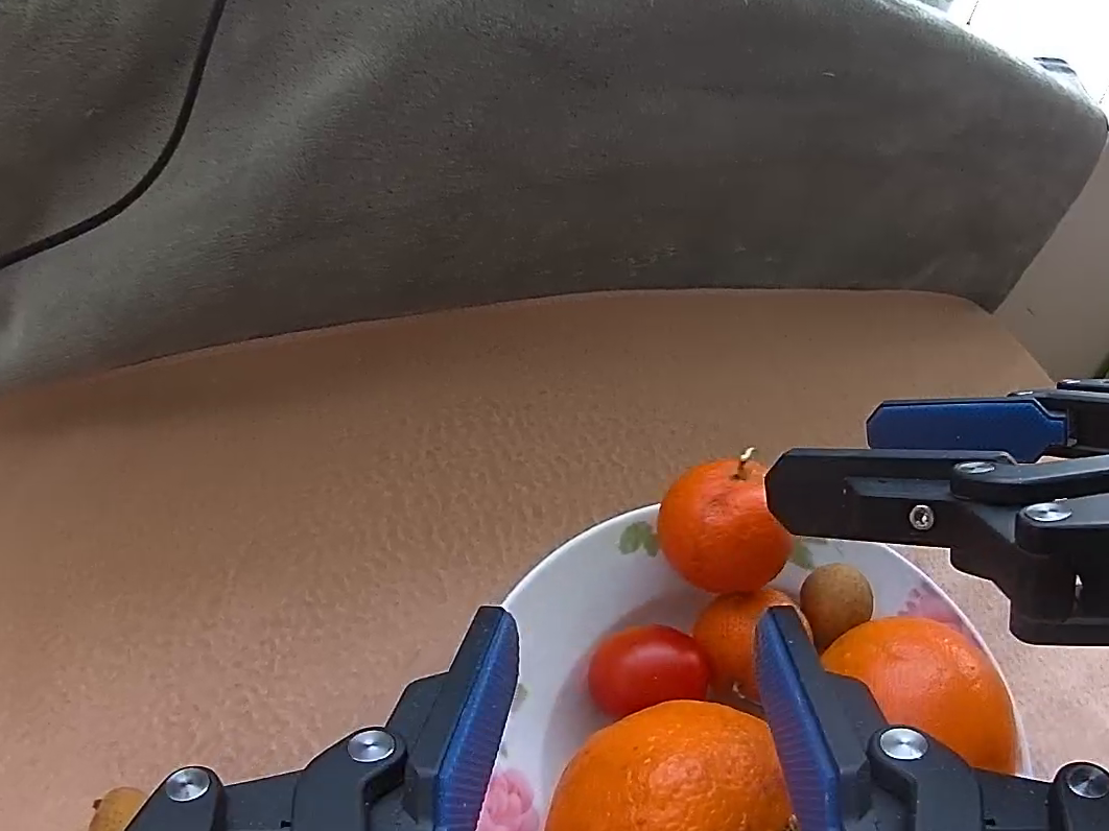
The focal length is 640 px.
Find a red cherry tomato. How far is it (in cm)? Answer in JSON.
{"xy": [640, 666], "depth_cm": 16.7}
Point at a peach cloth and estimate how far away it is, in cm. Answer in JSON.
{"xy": [333, 558], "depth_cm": 19.4}
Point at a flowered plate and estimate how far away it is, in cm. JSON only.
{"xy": [606, 582], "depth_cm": 18.9}
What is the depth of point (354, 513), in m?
0.206
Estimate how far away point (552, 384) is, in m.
0.263
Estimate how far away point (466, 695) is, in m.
0.088
